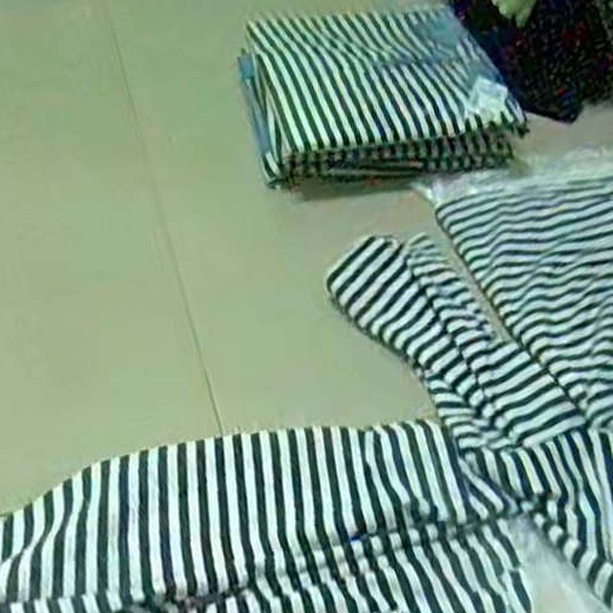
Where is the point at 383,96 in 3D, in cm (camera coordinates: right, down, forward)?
(8.3, -22.5, 84.5)

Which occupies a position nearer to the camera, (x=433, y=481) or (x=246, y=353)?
(x=433, y=481)

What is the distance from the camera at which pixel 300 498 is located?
568mm

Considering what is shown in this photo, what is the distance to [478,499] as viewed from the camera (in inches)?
21.99

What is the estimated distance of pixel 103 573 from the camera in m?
0.516

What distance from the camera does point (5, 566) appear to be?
0.520 metres

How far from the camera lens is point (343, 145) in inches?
32.32

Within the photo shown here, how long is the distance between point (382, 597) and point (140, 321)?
353 millimetres

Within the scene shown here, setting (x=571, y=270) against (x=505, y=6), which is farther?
(x=505, y=6)

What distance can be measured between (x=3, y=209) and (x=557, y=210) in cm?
56.5

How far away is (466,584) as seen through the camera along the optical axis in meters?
0.524

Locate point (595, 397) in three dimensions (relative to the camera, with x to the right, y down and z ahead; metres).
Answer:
(0.229, 0.072, 0.627)

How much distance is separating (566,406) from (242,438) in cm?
25.5

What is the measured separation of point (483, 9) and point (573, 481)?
2.094 feet

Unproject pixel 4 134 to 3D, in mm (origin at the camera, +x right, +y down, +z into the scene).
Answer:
(-339, -193, 904)

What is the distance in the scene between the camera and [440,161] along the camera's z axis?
2.746 ft

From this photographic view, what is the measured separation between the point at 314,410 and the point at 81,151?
1.440 ft

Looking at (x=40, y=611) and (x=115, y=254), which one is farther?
(x=115, y=254)

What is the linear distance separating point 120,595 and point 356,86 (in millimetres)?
570

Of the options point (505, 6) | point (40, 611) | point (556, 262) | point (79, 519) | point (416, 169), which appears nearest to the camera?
point (40, 611)

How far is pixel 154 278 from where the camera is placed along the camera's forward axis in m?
0.754

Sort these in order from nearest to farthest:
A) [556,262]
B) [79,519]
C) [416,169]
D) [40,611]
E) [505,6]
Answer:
1. [40,611]
2. [79,519]
3. [556,262]
4. [416,169]
5. [505,6]

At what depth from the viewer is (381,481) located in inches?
22.48
